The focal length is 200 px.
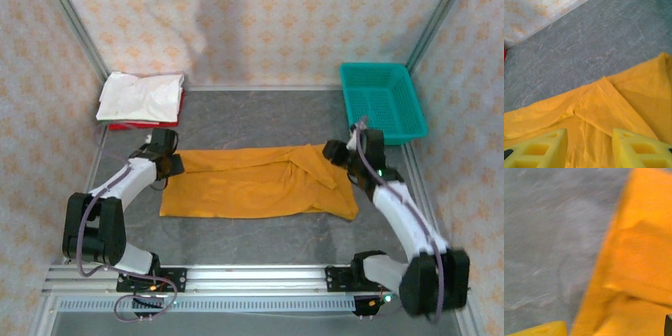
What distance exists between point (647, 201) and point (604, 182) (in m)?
0.037

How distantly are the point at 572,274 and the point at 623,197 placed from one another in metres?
0.071

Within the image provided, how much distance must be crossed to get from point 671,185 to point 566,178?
0.271 ft

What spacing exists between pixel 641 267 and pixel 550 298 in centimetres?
7.3

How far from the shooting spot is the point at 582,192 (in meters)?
0.157

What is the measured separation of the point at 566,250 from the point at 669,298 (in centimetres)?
8.5

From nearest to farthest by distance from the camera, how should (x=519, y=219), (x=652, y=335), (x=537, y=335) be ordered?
1. (x=537, y=335)
2. (x=652, y=335)
3. (x=519, y=219)

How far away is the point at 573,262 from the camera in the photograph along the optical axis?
6.13 inches

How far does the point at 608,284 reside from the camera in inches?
5.48

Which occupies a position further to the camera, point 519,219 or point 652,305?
point 519,219

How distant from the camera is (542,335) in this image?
0.077m

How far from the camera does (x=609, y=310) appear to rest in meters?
0.148

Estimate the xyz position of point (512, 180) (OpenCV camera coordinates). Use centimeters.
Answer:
(-5.9, -5.6, 16.4)

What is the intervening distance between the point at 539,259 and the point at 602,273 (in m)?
0.050

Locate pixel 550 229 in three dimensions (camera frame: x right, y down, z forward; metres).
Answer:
(-0.028, -0.018, 0.159)

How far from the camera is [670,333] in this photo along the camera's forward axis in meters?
0.079

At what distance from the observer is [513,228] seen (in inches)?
6.40

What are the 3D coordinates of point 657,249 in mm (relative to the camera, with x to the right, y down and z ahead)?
(51, -2, 142)

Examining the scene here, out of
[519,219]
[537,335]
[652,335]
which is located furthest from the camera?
[519,219]

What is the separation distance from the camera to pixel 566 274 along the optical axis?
0.511ft

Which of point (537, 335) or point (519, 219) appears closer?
point (537, 335)

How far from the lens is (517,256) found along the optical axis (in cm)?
16.1
